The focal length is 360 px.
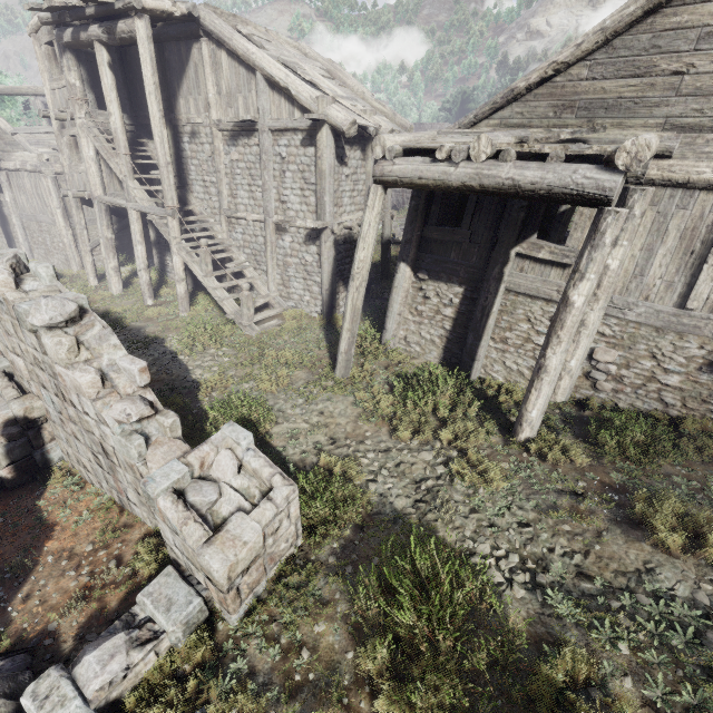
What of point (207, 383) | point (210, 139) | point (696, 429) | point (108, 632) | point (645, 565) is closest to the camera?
point (108, 632)

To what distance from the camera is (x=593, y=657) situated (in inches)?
144

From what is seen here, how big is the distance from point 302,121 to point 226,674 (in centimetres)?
1278

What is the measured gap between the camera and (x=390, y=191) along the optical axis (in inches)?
597

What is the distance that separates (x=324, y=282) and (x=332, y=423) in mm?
6045

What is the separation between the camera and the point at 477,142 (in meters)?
6.31

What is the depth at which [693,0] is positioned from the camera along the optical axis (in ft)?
18.7

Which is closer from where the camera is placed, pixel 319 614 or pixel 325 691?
pixel 325 691

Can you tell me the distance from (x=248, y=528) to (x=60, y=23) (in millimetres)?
17501

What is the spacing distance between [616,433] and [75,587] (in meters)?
9.18

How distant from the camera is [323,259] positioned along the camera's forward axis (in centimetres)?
1216

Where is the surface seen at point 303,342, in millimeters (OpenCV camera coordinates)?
(-1750, -461, 11789)

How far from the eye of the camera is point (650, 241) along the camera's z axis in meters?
6.84

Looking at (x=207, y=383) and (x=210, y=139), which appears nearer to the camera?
(x=207, y=383)

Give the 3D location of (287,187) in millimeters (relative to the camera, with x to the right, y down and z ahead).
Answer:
(-2318, -5711, 12062)

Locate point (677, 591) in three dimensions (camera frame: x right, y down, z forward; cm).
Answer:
(378, 276, 419)

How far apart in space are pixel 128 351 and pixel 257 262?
18.2 feet

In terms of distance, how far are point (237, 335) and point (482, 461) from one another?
9.03 m

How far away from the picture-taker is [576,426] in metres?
7.39

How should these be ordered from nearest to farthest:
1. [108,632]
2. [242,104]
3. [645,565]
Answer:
[108,632] → [645,565] → [242,104]

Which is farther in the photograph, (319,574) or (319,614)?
(319,574)

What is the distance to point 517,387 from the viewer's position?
28.3 ft

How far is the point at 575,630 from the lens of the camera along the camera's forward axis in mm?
3928
